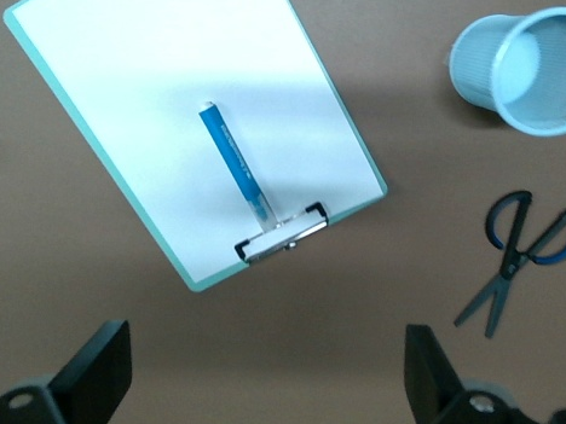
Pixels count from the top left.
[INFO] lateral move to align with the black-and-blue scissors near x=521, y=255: right 234 millimeters
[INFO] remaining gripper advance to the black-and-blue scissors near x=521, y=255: 296 millimeters
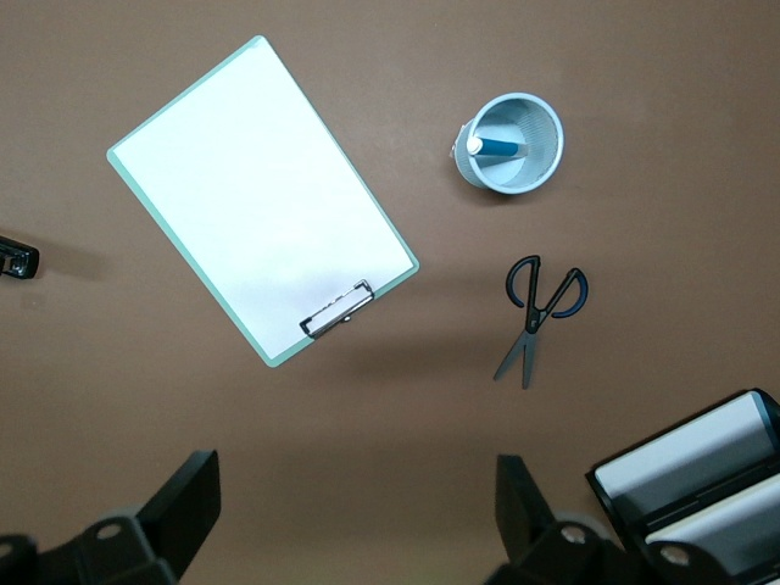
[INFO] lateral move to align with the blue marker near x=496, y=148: right 122 millimeters
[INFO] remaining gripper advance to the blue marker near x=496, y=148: 346 millimeters
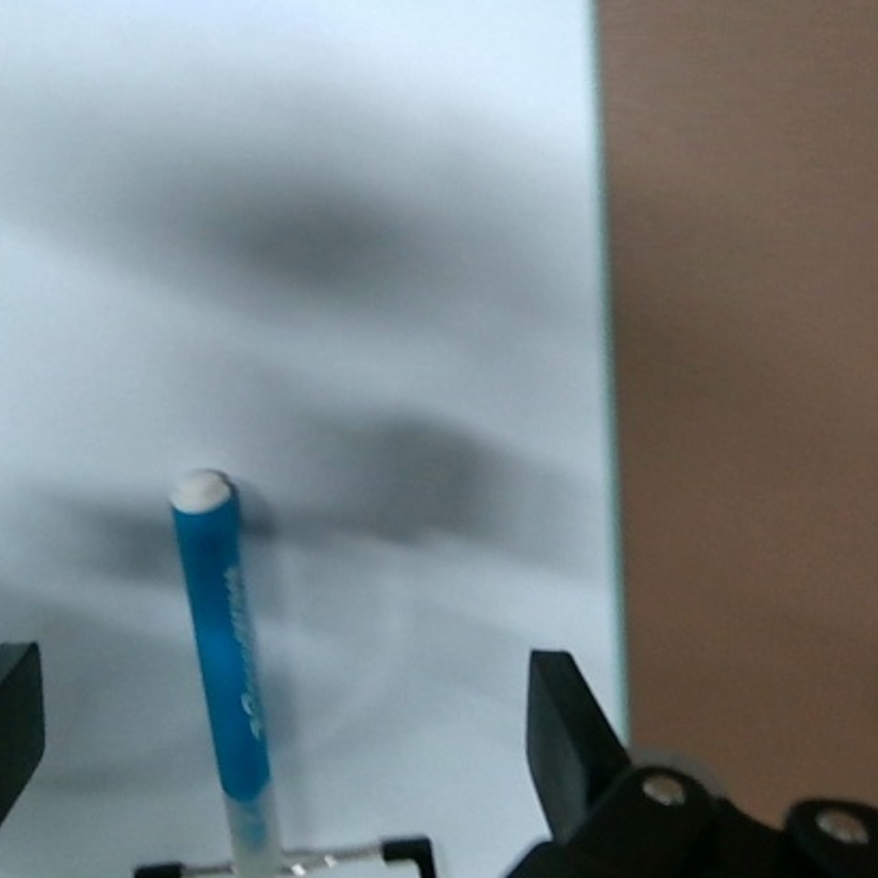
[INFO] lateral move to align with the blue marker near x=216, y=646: left 23 millimeters
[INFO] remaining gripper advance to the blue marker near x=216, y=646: 55 millimeters
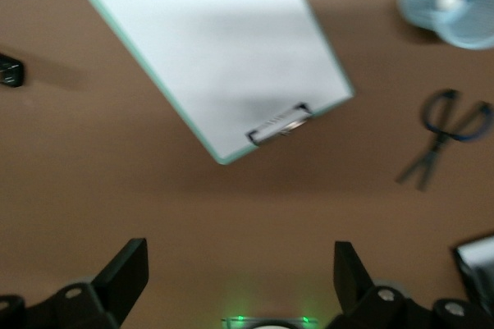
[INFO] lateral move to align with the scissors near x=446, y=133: right 276 millimeters
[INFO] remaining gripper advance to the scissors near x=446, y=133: 292 millimeters
